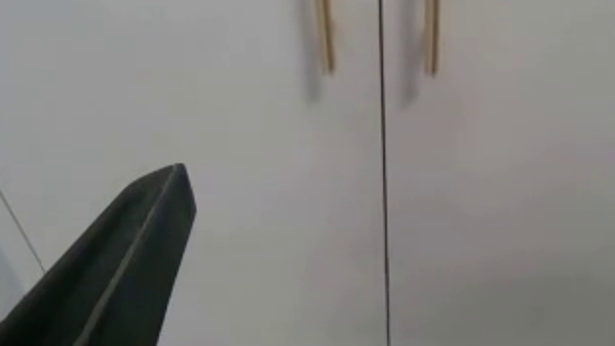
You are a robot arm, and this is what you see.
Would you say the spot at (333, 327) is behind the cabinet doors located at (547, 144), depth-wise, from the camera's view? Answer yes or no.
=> yes
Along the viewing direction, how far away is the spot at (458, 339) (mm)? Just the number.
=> 737
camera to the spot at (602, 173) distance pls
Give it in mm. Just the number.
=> 554
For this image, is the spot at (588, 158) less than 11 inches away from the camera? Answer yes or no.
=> no
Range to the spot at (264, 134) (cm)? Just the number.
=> 57.7
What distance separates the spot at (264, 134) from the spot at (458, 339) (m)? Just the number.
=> 0.357
